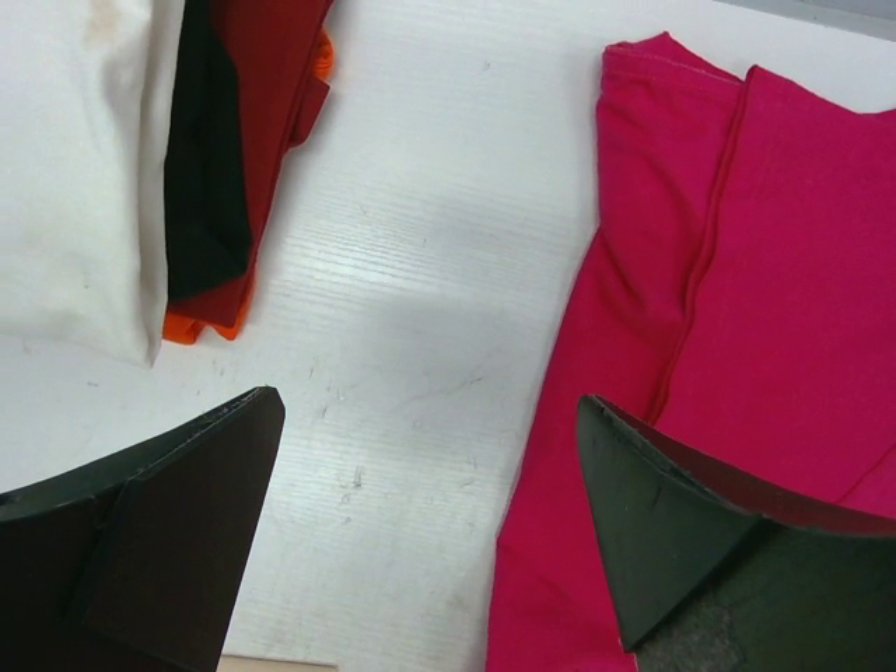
Input: which way to nudge the arm for the crimson t-shirt at (728, 280), left or right
Use a full sentence.
Output: Relative to the gripper, the crimson t-shirt at (728, 280) is on the right.
Input: How far is the cream t-shirt at (70, 168) displaced sideways from the gripper fingers? I need it in centimetres. Use a full sentence.
Output: The left-right offset of the cream t-shirt at (70, 168) with respect to the end effector is 12.5 centimetres left.
Input: How far ahead of the fingertips, in the direction they point, is the crimson t-shirt at (728, 280)? I need it in centimetres. Use a full sentence.
Output: Only counting the approach direction, the crimson t-shirt at (728, 280) is forward of the fingertip plane by 11.0 centimetres.
Input: Give the along-axis distance from the fingertip plane to the cream t-shirt at (70, 168). I need it in centimetres. Use a full sentence.
Output: The remaining forward travel before the fingers are even with the cream t-shirt at (70, 168) is 8.1 centimetres.
